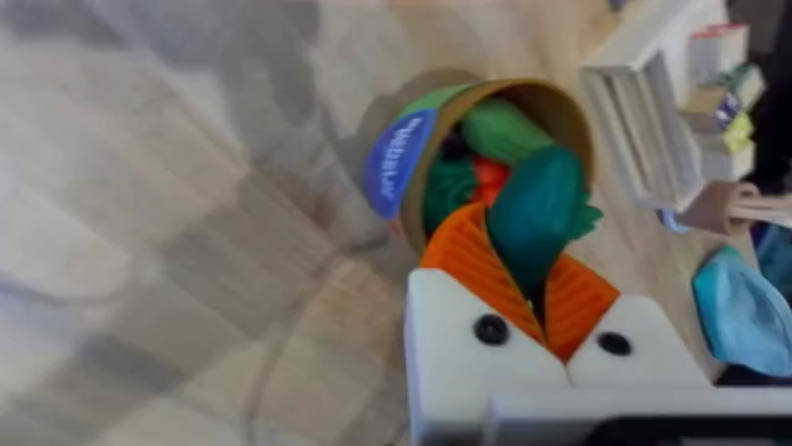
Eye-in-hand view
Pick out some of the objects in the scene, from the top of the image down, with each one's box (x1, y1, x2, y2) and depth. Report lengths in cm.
white shelf: [582, 0, 728, 211]; 38.5 cm
light green toy vegetable: [462, 98, 553, 166]; 27.6 cm
light blue fabric bag: [693, 247, 792, 377]; 59.3 cm

